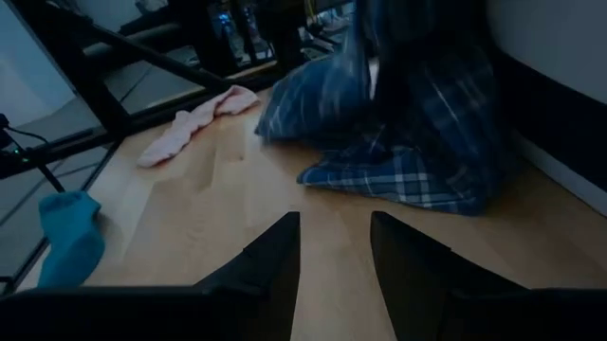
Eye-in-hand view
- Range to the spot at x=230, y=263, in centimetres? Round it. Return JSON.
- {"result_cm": 7}
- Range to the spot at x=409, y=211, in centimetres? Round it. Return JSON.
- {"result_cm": 25}
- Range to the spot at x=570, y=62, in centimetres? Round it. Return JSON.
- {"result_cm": 18}
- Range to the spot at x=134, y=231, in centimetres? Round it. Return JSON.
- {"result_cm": 33}
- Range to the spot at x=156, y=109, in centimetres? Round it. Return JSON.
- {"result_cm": 62}
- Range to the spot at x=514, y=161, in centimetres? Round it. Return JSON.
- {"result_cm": 25}
